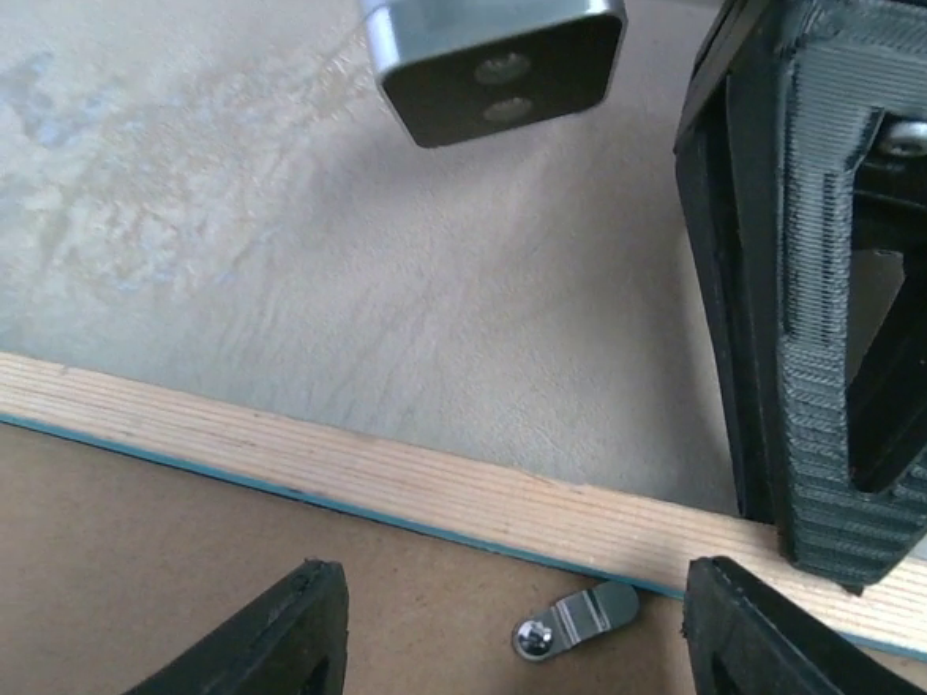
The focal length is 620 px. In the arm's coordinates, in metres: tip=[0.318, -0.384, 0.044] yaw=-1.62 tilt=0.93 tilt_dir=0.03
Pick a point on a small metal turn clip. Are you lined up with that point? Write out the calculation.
Small metal turn clip: at (578, 618)
Where the gripper would land if it went straight down: (529, 613)
Error right in the picture ≈ 0.009 m
Error up in the picture ≈ -0.002 m
Picture right, in the arm's axes = (cos(yaw), sin(yaw)) = (cos(-1.62), sin(-1.62)) = (-0.049, -0.999)
Picture up, in the arm's axes = (-sin(yaw), cos(yaw)) = (0.999, -0.049)
Move = error right × picture right + error up × picture up = 0.009 × (-0.049, -0.999) + (-0.002) × (0.999, -0.049) = (-0.002, -0.009) m
Target = tip + move = (0.318, -0.384) + (-0.002, -0.009) = (0.316, -0.393) m
Length of the move = √((-0.002)² + (-0.009)²) = 0.009 m
Lined up (within 0.02 m)? 0.009 < 0.02, so yes
